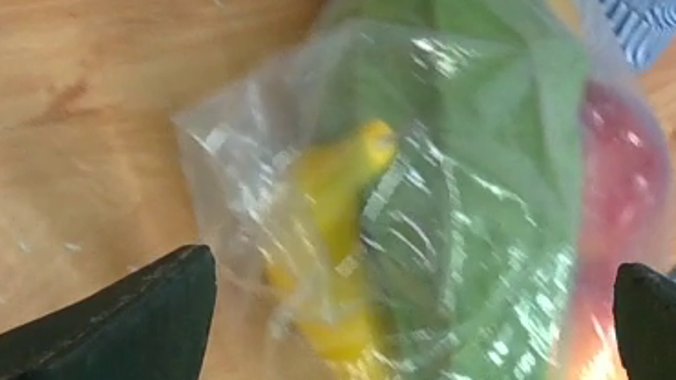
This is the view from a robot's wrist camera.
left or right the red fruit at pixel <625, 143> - right
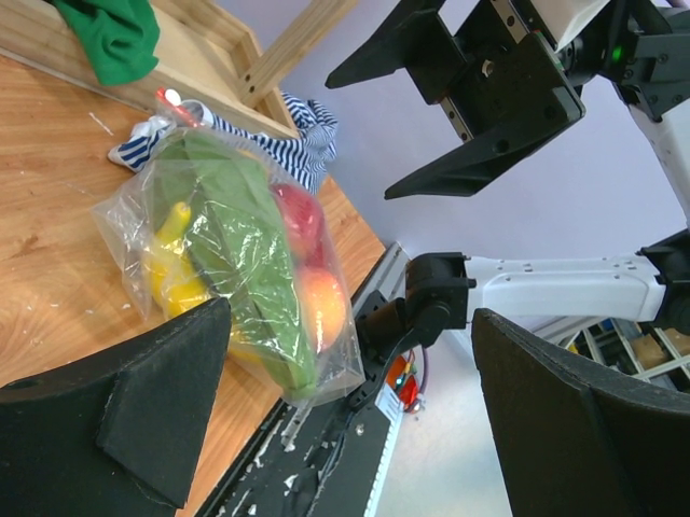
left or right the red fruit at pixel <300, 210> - left
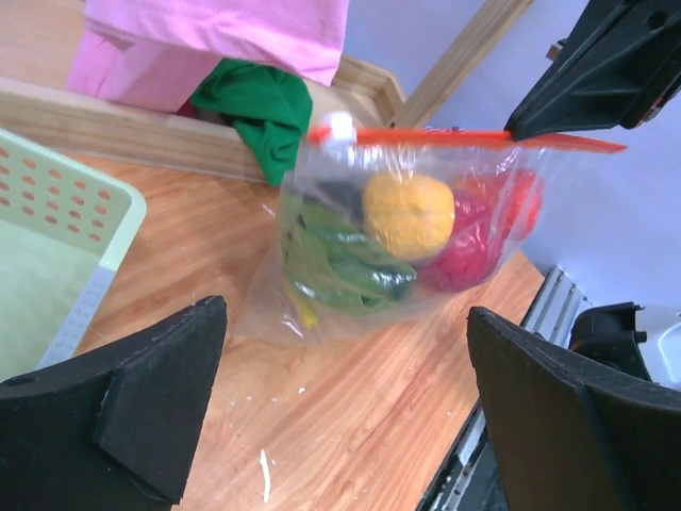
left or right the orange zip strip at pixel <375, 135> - right
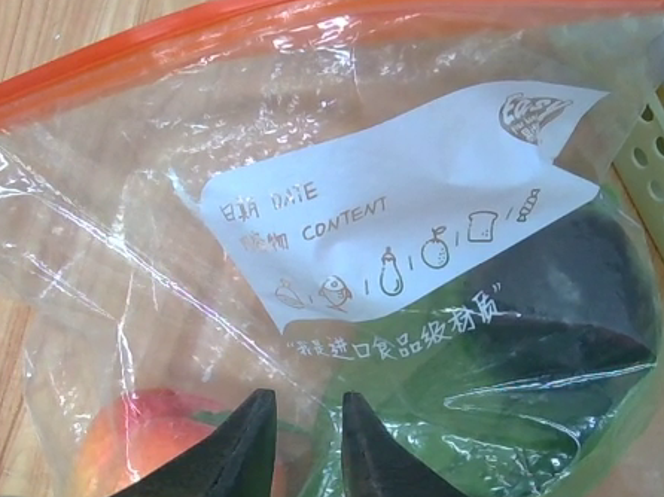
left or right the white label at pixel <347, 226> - right
